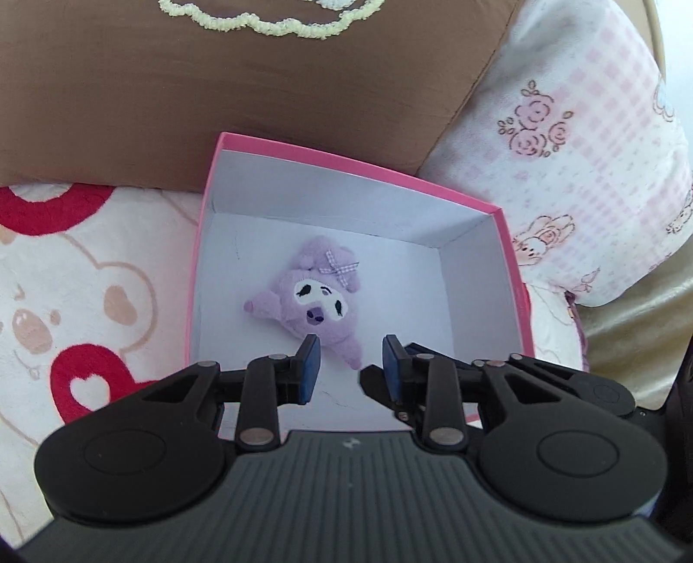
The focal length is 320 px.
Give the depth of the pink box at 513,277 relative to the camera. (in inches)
11.9 in.

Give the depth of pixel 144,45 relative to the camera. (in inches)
5.8 in.

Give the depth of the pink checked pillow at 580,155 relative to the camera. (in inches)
10.9 in.

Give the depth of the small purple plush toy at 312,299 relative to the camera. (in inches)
10.6 in.

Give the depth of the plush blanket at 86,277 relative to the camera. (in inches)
8.5 in.

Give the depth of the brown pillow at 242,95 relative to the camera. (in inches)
7.8 in.

